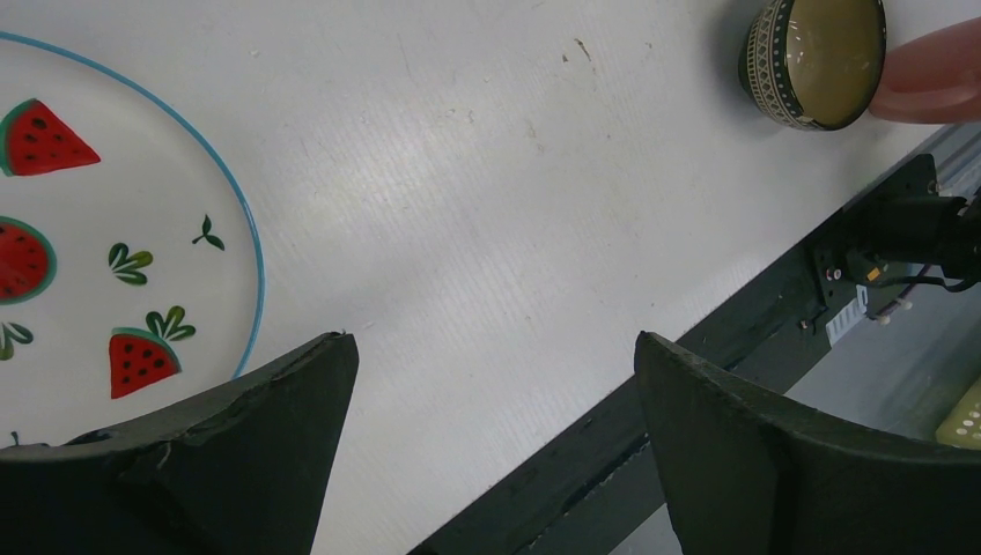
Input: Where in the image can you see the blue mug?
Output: Blue mug not visible.
